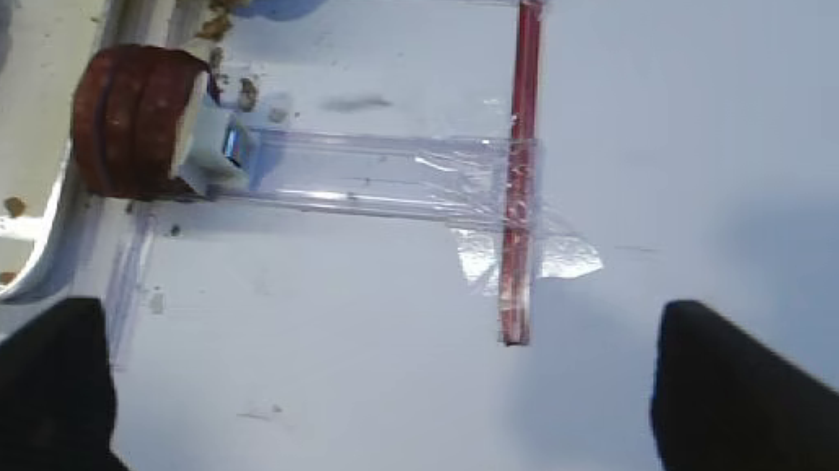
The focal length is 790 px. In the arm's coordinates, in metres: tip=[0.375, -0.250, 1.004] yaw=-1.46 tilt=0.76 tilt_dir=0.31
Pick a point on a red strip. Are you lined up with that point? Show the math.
Red strip: at (515, 271)
Spot straight below the gripper: (478, 410)
Offset right in the image ≈ 0.017 m
Offset up in the image ≈ 0.052 m
Image right, in the arm's axes = (cos(yaw), sin(yaw)) = (cos(-1.46), sin(-1.46)) = (0.111, -0.994)
Image up, in the arm's axes = (-sin(yaw), cos(yaw)) = (0.994, 0.111)
Move = offset right · image right + offset up · image up = 0.017 · (0.111, -0.994) + 0.052 · (0.994, 0.111) = (0.054, -0.011) m
Target = tip + move = (0.375, -0.250) + (0.054, -0.011) = (0.429, -0.261) m
Length of the move = √(0.054² + (-0.011)²) = 0.055 m
Lined up (within 0.02 m)? 0.055 ≥ 0.02, so no
